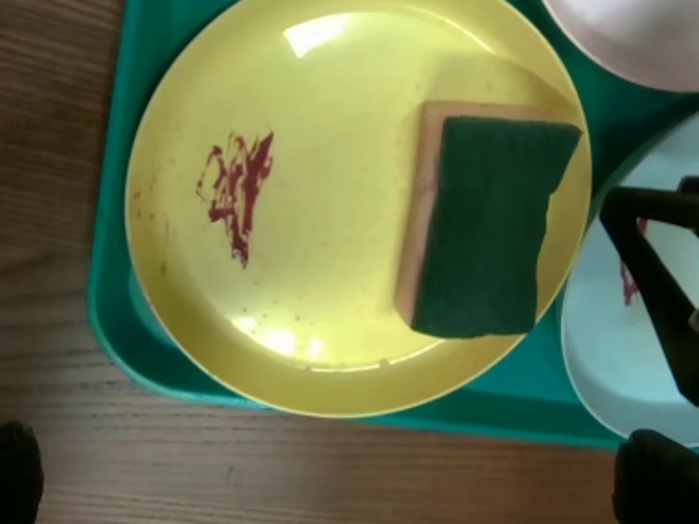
- fingertip move to the sponge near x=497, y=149: Right by 0.063m; up by 0.007m; forward by 0.144m.
- the plate near x=297, y=87 above/below tool axis (wrist cam): Up by 0.025m.
- the plate near x=297, y=87 z distance from camera: 0.233m.
- required lateral move for the plate near x=297, y=87: Left.
